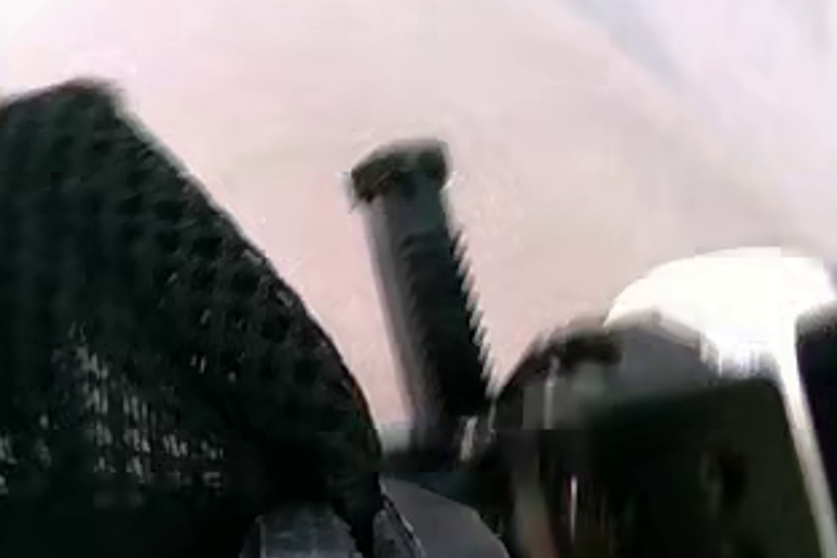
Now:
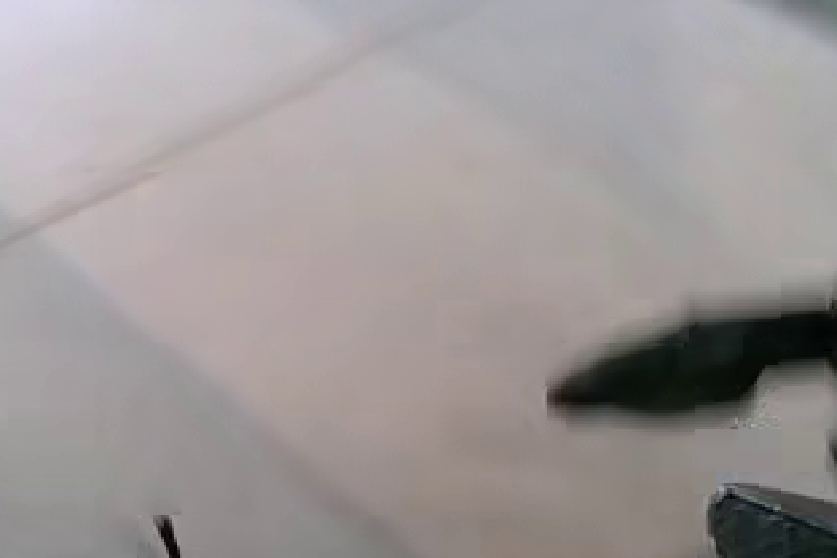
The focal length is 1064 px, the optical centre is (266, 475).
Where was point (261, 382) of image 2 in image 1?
hidden
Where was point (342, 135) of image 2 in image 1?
out of view
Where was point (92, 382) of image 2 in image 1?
out of view
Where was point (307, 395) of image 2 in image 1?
hidden
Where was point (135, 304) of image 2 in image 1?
out of view
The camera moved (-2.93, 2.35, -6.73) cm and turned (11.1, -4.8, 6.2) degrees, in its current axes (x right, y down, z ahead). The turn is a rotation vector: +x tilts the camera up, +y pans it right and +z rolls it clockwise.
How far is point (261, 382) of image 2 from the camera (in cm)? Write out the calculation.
In image 1: hidden, so can't triangulate
Depth ≈ 29.3 cm
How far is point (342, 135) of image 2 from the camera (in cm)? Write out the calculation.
In image 1: out of view, so can't triangulate
Depth ≈ 37.4 cm
